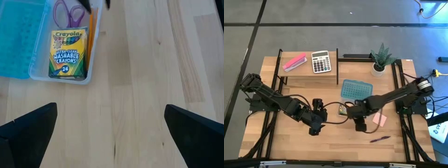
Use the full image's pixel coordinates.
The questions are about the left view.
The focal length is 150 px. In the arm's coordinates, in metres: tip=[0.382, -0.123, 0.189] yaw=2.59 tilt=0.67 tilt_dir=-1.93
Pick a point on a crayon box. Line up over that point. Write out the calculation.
Crayon box: pixel (68, 53)
Going straight down, the gripper lands at: (118, 125)
Error right in the image ≈ -0.090 m
Error up in the image ≈ 0.133 m
Image right, in the arm's axes = (cos(yaw), sin(yaw)) = (cos(2.59), sin(2.59)) = (-0.852, 0.524)
Image up, in the arm's axes = (-sin(yaw), cos(yaw)) = (-0.524, -0.852)
Move = error right · image right + error up · image up = -0.090 · (-0.852, 0.524) + 0.133 · (-0.524, -0.852) = (0.007, -0.160) m
Target = tip + move = (0.382, -0.123) + (0.007, -0.160) = (0.389, -0.283) m
Distance to move = √(0.007² + (-0.160)²) = 0.160 m
Lined up to begin with (within 0.02 m)? 0.160 ≥ 0.02, so no
